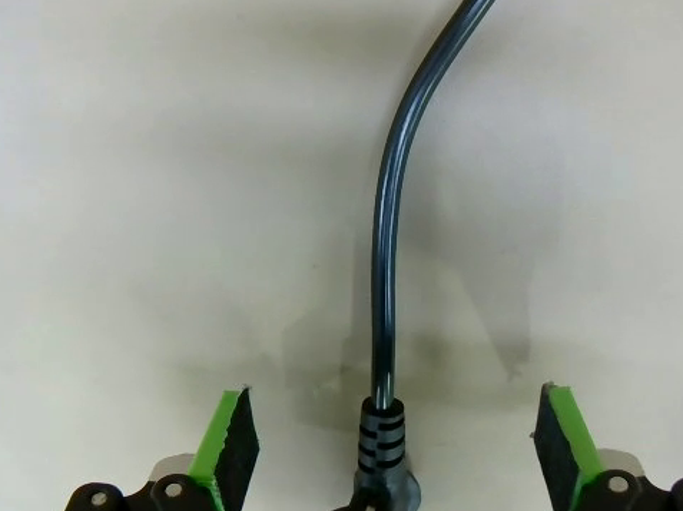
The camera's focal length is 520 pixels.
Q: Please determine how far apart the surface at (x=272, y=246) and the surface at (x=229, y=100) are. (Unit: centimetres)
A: About 4.3 centimetres
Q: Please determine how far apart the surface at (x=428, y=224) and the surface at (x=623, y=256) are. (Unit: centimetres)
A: About 6.2 centimetres
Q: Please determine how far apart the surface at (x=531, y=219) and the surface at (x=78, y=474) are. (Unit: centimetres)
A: About 20.1 centimetres
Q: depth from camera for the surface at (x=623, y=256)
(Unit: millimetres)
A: About 142 millimetres
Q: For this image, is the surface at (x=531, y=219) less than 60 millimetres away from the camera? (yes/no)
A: No
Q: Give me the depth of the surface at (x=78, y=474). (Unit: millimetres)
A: About 187 millimetres
